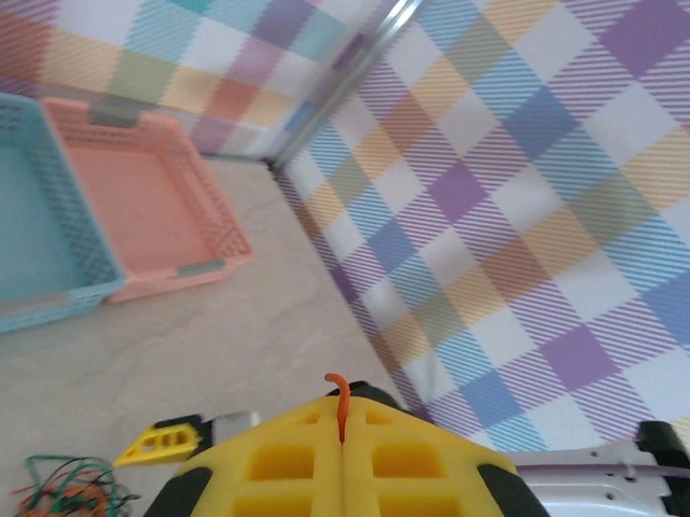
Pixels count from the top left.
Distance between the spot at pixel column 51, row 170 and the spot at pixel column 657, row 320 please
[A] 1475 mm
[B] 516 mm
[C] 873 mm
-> C
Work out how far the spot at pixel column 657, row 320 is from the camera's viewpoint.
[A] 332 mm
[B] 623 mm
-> B
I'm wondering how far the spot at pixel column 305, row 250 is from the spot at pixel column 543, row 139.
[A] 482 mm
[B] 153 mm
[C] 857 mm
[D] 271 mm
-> A
